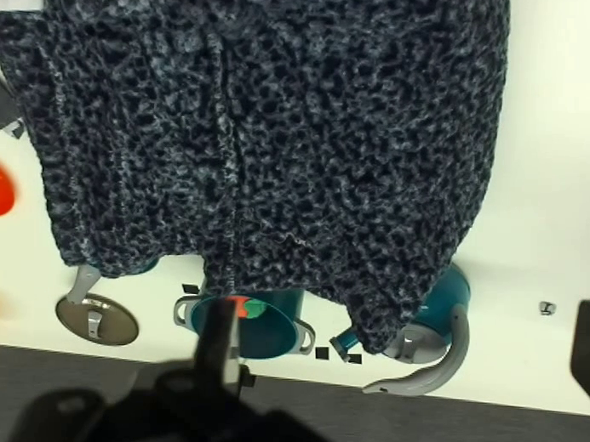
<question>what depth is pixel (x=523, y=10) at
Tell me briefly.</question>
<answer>442 millimeters or so.</answer>
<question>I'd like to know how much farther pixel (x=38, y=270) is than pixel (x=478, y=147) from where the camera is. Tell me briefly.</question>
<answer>Something like 383 millimeters.</answer>
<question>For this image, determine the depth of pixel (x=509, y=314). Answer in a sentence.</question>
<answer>I'd say 701 millimeters.</answer>
